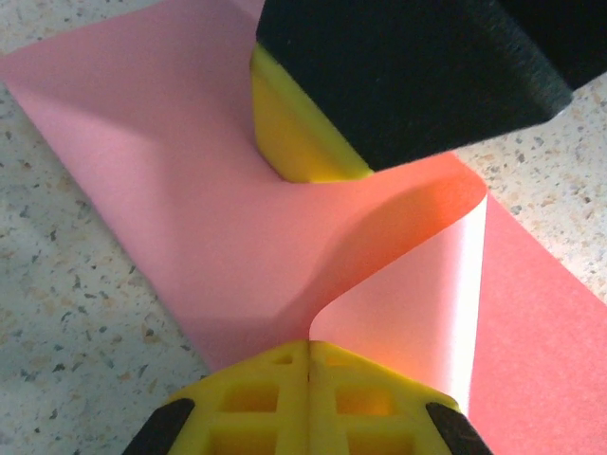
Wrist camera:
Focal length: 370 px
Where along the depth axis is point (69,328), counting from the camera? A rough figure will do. 95 mm
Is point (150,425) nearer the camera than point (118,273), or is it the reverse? point (150,425)
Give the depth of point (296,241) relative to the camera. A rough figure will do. 107 mm
